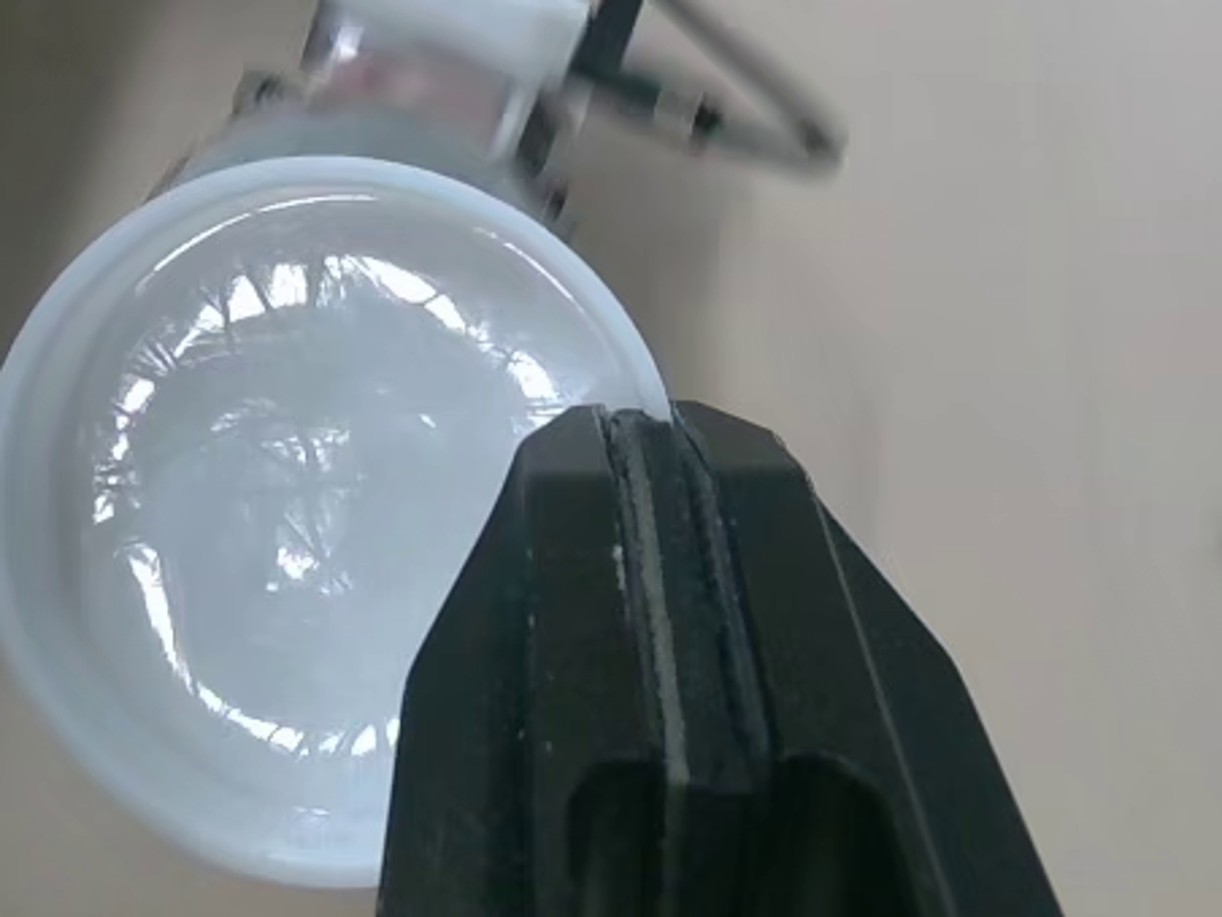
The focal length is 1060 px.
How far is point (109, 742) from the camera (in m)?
0.100
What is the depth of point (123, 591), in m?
0.105
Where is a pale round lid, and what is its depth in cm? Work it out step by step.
Location: (260, 412)
Endpoints: (95, 772), (460, 184)
Apparent size = sqrt((460 - 95)^2 + (772 - 184)^2) = 692 px
Actual size: about 6.5 cm
Depth = focal length * actual size / apparent size = 1060 * 6.5 / 692 = 10.0 cm
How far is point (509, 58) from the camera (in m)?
0.216
